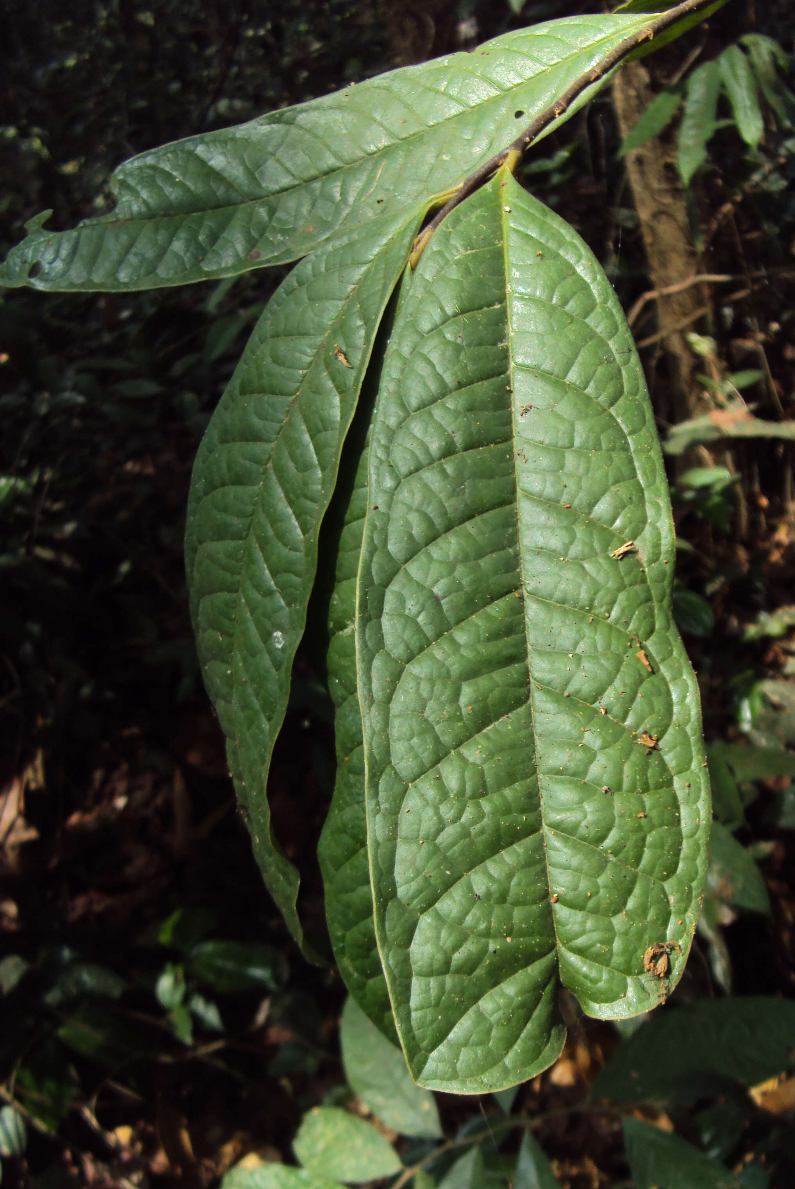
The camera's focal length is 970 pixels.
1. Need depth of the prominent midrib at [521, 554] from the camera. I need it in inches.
9.5
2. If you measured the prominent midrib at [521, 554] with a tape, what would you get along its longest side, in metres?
0.210
